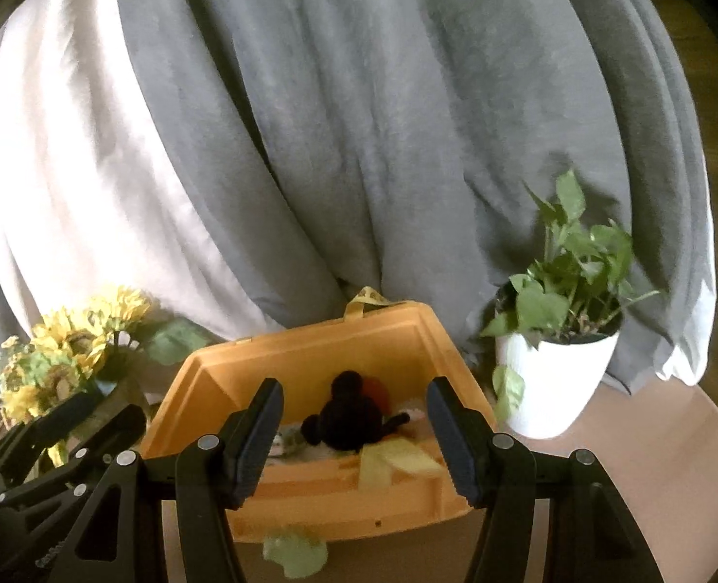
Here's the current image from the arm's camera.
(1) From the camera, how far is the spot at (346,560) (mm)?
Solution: 196 millimetres
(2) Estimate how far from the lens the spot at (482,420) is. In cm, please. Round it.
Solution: 8 centimetres
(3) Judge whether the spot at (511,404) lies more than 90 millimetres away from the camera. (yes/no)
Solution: yes
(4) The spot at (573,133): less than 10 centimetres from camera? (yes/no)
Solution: no
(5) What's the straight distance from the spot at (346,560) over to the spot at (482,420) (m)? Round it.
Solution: 0.25 metres
